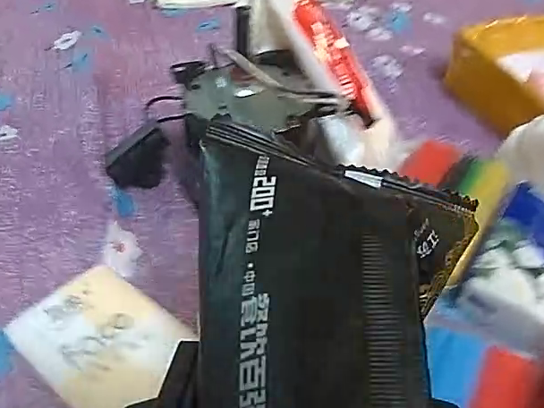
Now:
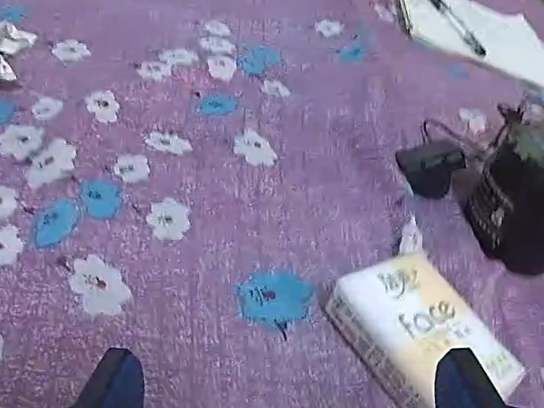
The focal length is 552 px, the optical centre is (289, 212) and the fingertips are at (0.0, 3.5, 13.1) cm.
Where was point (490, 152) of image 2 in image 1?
[180, 118]
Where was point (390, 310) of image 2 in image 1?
[51, 345]
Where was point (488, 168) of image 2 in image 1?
[188, 136]
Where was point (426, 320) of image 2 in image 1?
[95, 342]
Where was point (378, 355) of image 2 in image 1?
[54, 392]
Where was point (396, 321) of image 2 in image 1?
[57, 354]
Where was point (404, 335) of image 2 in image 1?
[65, 366]
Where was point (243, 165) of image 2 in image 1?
out of view
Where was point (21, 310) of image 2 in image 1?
out of view
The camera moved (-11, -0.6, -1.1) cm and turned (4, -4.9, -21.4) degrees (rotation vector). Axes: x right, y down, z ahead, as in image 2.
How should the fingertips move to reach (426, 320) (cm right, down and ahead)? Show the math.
Match in image 1: (95, 342)
Lens distortion: large, but it has little effect on this depth
Without the rotation = (95, 342) rotated by (-4, 4.9, 21.4) degrees = (103, 307)
Shift in x = 103 - 426 = -323 px
Pixels from centre = 103 - 289 = -186 px
Depth = (focal length * move right - pixels from centre * move ahead) / shift = (552 * (-11) - (-186) * (-1.1)) / (-323) = (-6072 - 204.6) / (-323) = -6276.6 / (-323) = 19.4 cm
Right of the camera ≈ 5.0 cm
Down from the camera ≈ 3.9 cm
From the fingertips = (right, down, depth) - fingertips = (5.0, 3.9, 19.4) - (0.0, 3.5, 13.1) = (5.0, 0.4, 6.3) cm
Between the fingers? no
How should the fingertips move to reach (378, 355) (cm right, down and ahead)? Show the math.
Match in image 1: (54, 392)
Lens distortion: too large to triangulate
Depth ≈ 17.7 cm
Right of the camera = (x - centre x) * depth / focal length = (378 - 289) * 17.7 / 552 = 2.9 cm
Down from the camera = (y - centre y) * depth / focal length = (355 - 212) * 17.7 / 552 = 4.6 cm
From the fingertips = (right, down, depth) - fingertips = (2.9, 4.6, 17.7) - (0.0, 3.5, 13.1) = (2.9, 1.1, 4.6) cm
Between the fingers? no
